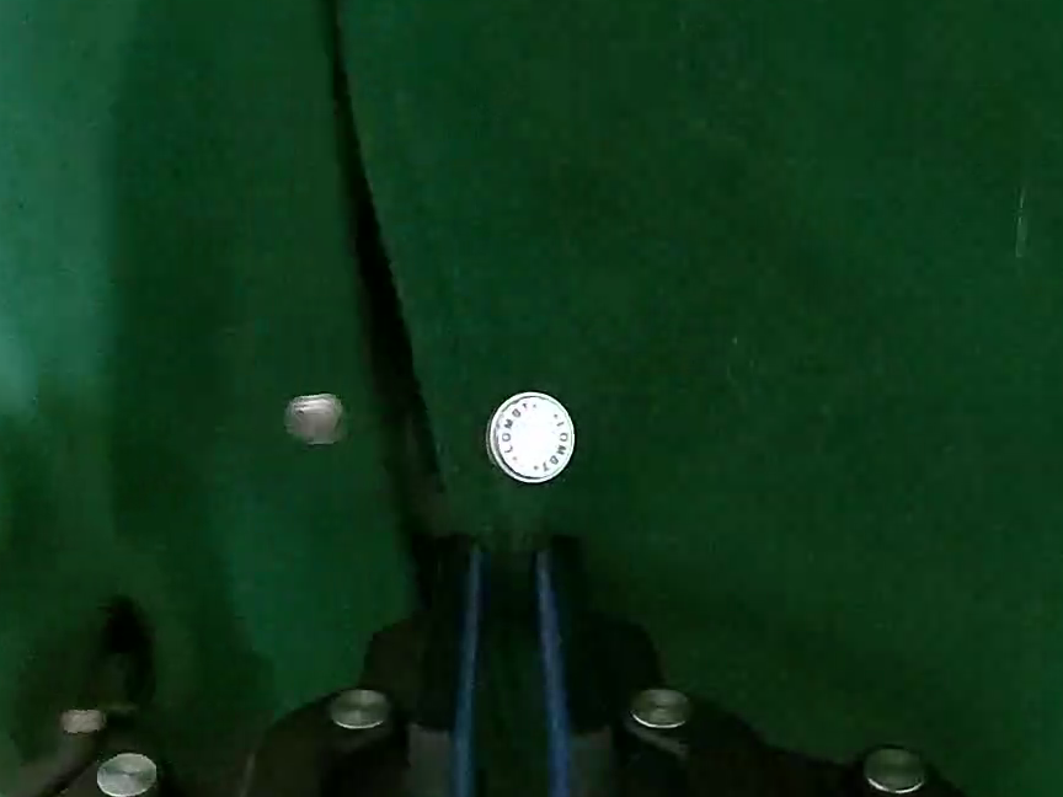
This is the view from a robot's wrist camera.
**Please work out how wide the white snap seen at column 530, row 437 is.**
0.013 m

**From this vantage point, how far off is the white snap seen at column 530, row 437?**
0.108 m

